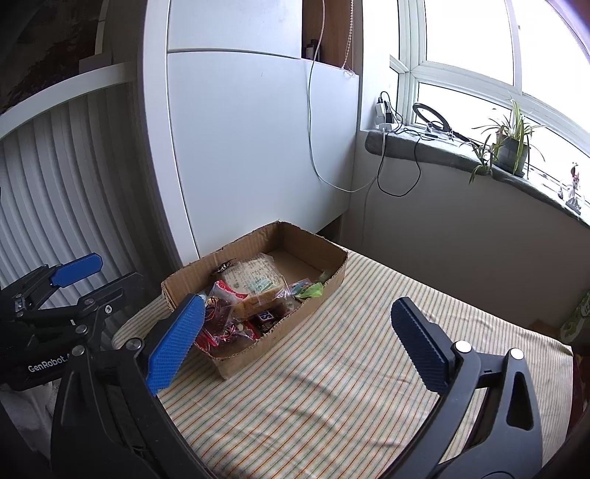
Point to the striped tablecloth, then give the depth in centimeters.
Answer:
(350, 386), 22.9 centimeters

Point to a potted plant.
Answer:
(510, 146)

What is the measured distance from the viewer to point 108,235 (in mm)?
345

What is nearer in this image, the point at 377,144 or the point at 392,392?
the point at 392,392

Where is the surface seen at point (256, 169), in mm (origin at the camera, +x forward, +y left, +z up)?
(445, 82, 128)

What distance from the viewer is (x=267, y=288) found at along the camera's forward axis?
29.0 cm

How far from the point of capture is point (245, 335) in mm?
264

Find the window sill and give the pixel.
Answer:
[460, 155]

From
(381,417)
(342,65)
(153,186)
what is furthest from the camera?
(342,65)

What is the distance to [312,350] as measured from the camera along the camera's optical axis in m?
0.277

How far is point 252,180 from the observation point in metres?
0.450

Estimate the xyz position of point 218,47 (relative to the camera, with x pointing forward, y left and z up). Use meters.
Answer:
(0.260, 0.126, 0.301)

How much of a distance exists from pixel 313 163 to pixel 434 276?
592mm

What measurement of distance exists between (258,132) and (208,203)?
0.548 feet

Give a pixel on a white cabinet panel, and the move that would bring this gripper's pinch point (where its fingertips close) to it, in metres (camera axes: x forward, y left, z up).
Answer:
(257,155), offset (0.303, 0.079, 0.191)

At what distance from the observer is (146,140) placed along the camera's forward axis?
0.812 feet

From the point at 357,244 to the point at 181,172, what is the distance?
741 mm

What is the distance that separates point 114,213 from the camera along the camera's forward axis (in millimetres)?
343

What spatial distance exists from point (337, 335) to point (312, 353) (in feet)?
0.156

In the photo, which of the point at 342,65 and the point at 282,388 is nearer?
the point at 282,388

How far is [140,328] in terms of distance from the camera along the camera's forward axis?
28.0cm
